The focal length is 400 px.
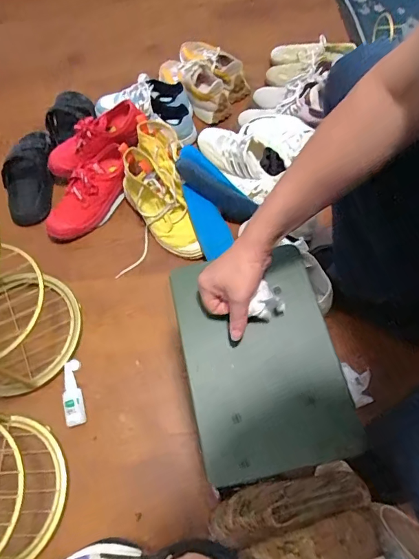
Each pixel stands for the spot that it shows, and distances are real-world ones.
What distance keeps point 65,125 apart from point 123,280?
1.465 ft

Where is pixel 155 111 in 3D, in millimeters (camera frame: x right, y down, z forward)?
(-129, -404, 955)

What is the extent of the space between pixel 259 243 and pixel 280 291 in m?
0.118

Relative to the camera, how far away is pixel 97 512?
0.709 m

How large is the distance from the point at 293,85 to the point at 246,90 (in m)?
0.175

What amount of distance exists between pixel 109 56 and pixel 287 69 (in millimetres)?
518

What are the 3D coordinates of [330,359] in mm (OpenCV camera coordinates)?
(163, 108, 549)

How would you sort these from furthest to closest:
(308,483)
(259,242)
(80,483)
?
1. (80,483)
2. (308,483)
3. (259,242)

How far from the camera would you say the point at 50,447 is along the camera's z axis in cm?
74.3

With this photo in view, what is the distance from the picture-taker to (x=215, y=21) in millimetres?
1322

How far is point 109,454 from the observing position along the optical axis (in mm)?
746

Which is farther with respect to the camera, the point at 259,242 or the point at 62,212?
the point at 62,212

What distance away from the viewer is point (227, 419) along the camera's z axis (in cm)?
52.0

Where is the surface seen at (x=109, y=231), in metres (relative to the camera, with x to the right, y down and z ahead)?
(-0.233, -0.112, 0.929)

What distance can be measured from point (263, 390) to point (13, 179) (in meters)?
0.810

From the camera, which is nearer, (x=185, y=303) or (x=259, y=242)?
(x=259, y=242)

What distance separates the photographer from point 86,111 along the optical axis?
102.6 cm

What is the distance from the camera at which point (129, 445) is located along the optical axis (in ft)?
2.464

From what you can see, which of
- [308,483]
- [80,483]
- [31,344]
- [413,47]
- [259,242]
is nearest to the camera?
[413,47]

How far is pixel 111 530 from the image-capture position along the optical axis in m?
0.700

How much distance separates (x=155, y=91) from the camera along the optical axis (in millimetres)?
970

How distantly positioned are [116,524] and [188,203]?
620 millimetres

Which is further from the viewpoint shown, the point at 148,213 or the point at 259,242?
the point at 148,213
